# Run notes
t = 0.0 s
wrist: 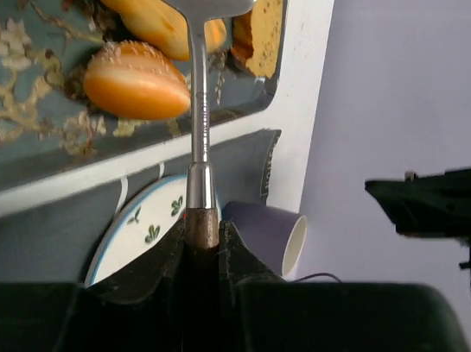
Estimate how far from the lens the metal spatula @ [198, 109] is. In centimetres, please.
12 cm.

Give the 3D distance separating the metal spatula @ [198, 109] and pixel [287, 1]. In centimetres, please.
42 cm.

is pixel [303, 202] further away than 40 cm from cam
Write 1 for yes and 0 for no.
1

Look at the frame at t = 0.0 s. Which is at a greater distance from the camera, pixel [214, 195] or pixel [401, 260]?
Pixel [401, 260].

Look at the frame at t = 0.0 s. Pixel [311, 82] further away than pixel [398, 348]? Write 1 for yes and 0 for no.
1

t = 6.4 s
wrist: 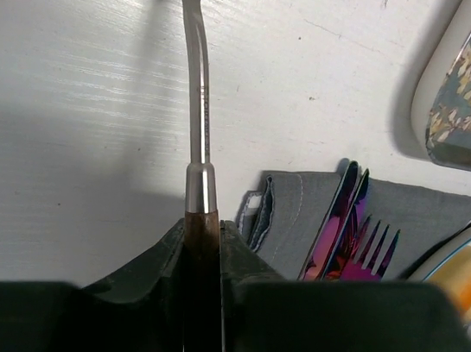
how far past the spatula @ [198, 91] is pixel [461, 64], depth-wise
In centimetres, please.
8 cm.

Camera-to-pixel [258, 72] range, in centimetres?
14 cm.

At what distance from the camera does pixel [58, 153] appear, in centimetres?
12 cm.

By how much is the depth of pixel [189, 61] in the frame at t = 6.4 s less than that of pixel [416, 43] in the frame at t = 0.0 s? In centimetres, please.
57 cm.

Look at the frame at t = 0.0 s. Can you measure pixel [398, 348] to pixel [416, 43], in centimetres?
79 cm.

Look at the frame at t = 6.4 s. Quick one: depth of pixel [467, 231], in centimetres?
29 cm.

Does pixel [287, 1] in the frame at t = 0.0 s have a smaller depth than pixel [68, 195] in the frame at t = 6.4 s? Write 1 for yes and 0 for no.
0

